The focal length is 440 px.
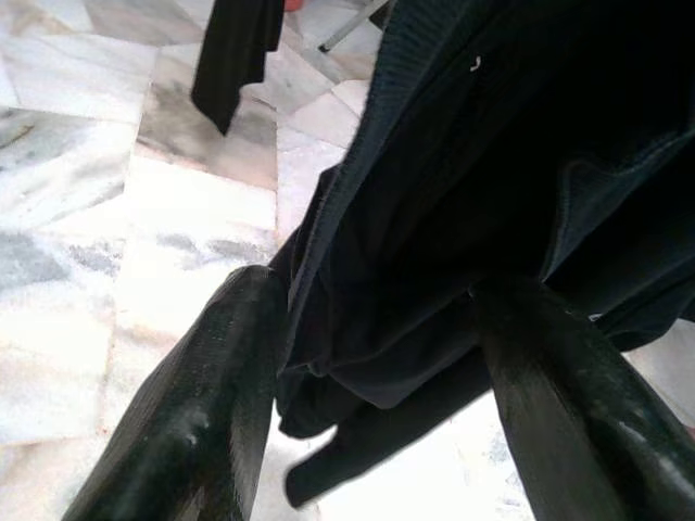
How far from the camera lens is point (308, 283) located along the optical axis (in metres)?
0.092

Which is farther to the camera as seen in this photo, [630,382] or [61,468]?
[61,468]

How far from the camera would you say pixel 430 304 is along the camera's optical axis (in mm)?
109

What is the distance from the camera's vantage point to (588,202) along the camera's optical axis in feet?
0.275

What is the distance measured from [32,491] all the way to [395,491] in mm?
527

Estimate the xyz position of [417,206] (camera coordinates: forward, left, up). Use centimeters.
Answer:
(10.4, -1.5, 1.2)

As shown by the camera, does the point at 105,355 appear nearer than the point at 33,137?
Yes

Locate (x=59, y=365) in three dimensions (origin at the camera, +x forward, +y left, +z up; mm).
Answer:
(669, 455, -163)

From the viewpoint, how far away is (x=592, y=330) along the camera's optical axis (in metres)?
0.069

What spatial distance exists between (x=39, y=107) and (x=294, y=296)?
108.9 centimetres

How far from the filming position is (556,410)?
0.204 ft

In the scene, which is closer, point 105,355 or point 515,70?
point 515,70

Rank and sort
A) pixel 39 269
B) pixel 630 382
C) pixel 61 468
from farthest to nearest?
pixel 39 269
pixel 61 468
pixel 630 382

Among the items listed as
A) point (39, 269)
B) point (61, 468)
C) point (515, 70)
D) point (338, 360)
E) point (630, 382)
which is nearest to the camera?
point (630, 382)

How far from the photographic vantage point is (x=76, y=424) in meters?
0.637

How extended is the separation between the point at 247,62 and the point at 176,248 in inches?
16.11

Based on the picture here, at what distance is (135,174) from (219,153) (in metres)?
0.186

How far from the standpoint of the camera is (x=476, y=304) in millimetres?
92

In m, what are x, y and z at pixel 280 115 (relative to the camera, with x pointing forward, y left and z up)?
(1.125, 0.190, 0.370)

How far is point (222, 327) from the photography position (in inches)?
2.67

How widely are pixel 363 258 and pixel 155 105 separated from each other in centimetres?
107.2

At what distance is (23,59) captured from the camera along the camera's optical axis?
0.965 m

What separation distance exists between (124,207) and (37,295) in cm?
21.9
